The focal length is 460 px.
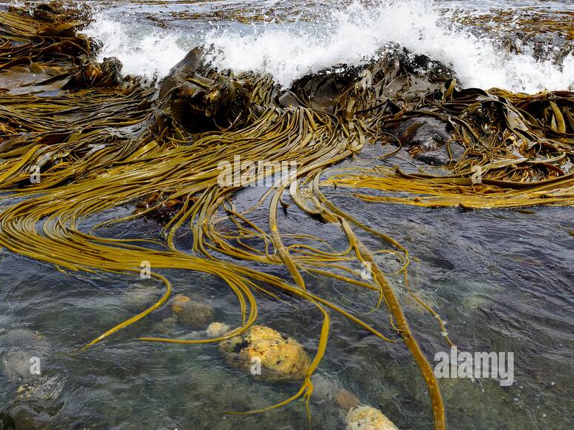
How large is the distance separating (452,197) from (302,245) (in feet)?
5.25

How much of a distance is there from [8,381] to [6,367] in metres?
0.08

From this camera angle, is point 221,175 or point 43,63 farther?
point 43,63

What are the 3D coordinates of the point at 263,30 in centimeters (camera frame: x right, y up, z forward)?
(-55, 411, 1021)

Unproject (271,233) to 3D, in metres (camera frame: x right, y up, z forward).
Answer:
(-0.12, -0.13, 3.28)

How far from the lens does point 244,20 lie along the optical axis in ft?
40.3

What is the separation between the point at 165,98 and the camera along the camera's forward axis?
17.8 ft

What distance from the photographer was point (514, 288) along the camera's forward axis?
9.29ft

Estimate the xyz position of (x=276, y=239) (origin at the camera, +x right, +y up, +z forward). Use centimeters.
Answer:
(-8, -17, 319)

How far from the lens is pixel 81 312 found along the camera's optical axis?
8.09 feet

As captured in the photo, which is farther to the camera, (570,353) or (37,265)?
(37,265)

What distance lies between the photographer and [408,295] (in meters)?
2.75

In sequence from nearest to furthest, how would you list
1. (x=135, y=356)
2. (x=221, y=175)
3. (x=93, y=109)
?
(x=135, y=356) → (x=221, y=175) → (x=93, y=109)

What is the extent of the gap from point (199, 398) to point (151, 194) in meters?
2.27

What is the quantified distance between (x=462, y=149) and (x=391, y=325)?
3.30 meters

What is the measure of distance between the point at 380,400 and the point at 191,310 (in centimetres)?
108

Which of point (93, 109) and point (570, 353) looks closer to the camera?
point (570, 353)

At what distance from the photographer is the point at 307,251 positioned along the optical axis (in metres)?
3.17

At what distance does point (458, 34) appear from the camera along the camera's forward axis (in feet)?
25.2

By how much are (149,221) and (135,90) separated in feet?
13.4

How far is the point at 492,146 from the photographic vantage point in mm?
5195

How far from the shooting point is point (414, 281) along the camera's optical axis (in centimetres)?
287

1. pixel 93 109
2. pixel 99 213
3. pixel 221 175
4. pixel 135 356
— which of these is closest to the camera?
pixel 135 356
